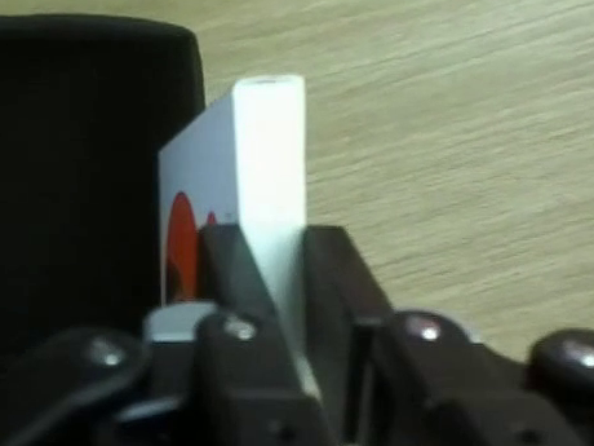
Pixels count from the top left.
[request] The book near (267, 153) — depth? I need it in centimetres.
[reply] The depth is 17.6 cm.
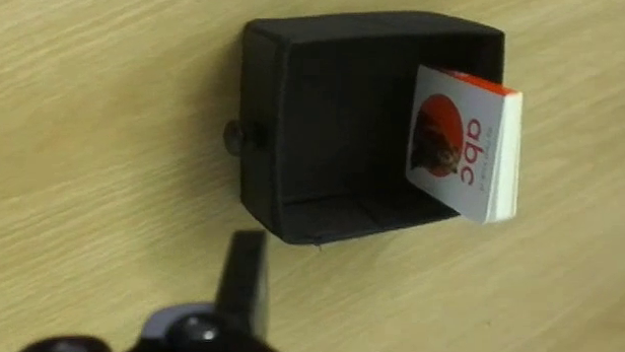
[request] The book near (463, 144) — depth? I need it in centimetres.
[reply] The depth is 51.4 cm.
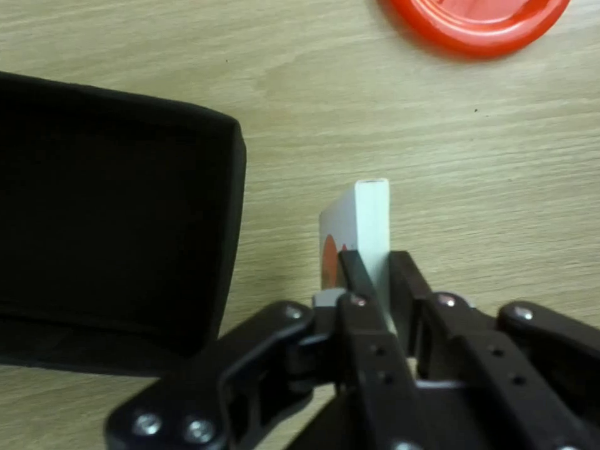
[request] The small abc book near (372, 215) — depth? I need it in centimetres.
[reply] The depth is 17.5 cm.
